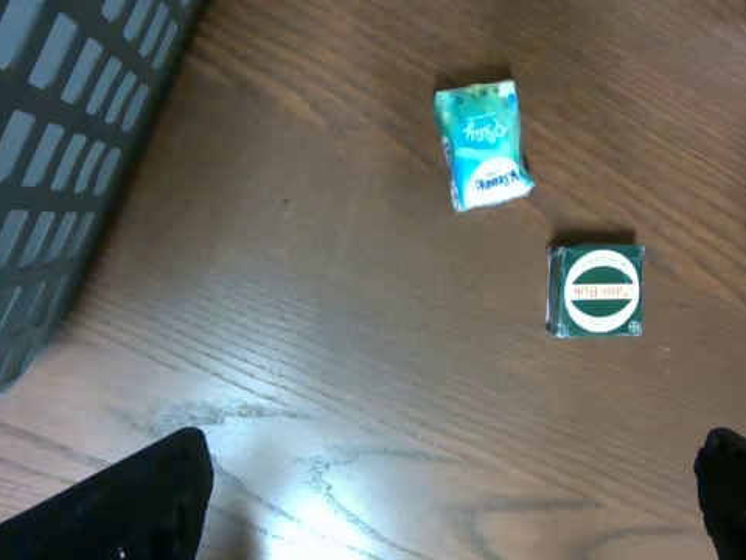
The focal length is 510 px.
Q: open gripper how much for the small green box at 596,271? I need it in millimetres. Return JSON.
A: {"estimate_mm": 66}
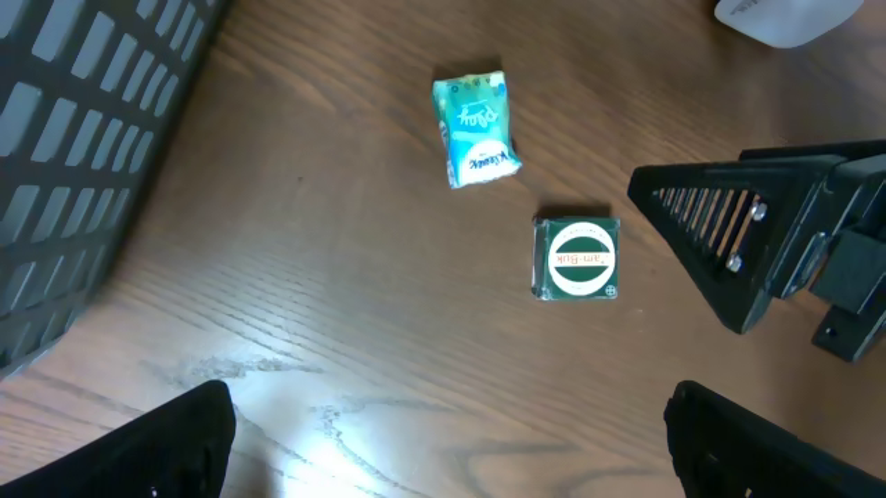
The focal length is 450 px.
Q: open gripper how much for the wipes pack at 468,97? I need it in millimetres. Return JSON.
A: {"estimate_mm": 48}
